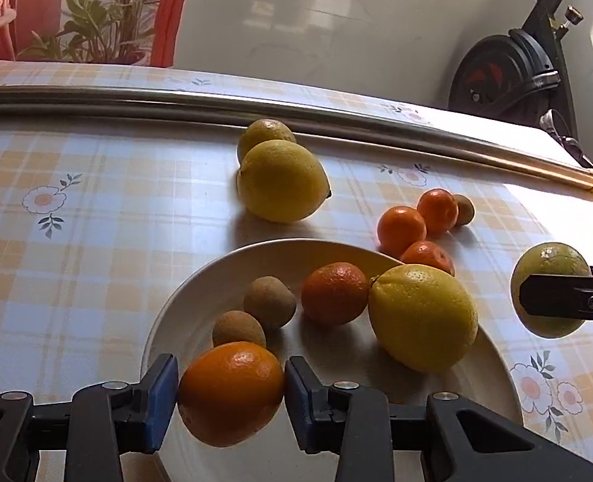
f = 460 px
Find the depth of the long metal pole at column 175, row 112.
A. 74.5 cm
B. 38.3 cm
B
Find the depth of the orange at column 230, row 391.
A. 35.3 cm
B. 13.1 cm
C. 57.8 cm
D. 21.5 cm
B
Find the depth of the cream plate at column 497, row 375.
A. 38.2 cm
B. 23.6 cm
B
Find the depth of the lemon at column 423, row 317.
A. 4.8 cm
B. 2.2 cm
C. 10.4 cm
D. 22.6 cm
D
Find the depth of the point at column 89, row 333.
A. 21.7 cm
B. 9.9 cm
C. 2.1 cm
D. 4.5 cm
A
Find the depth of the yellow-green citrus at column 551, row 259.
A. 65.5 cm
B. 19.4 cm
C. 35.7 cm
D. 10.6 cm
B
